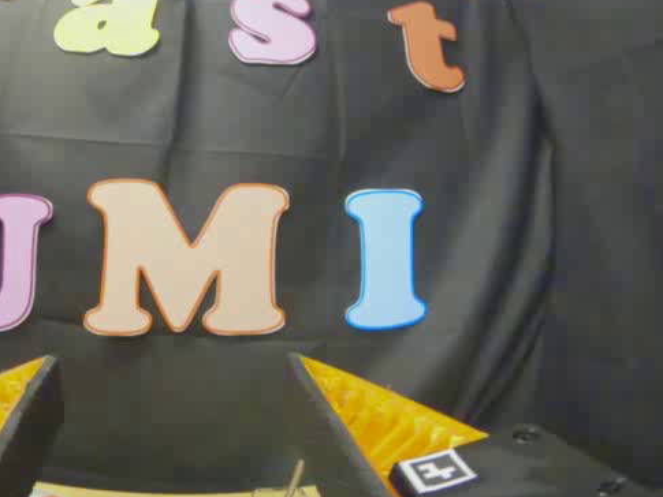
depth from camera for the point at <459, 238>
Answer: 92.5 cm.
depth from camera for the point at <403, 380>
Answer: 85.1 cm.
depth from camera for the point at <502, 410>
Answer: 94.0 cm.
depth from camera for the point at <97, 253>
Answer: 69.4 cm.
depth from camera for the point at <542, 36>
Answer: 101.2 cm.
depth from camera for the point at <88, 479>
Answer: 65.1 cm.
